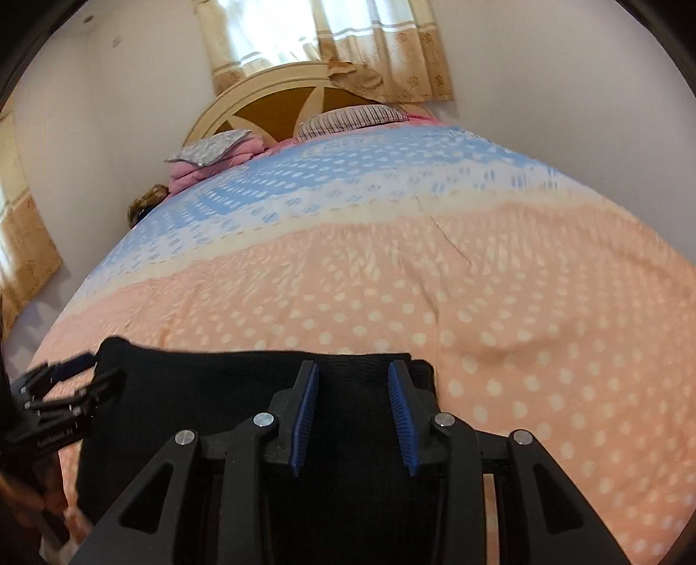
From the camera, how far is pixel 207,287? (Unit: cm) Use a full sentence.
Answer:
From the lens, pixel 207,287 is about 29.4 cm away.
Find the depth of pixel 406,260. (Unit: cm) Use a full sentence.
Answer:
Pixel 406,260 is at a depth of 23.9 cm.
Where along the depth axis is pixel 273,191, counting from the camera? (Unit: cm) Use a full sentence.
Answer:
Seen from the camera, pixel 273,191 lies at a depth of 56.8 cm.
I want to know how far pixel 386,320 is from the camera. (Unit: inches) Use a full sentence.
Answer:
The camera is separated from pixel 386,320 by 7.4 in.
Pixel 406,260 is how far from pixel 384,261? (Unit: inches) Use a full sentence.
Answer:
The 3D distance between pixel 384,261 and pixel 406,260 comes to 0.8 in.
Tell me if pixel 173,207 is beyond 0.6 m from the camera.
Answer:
Yes
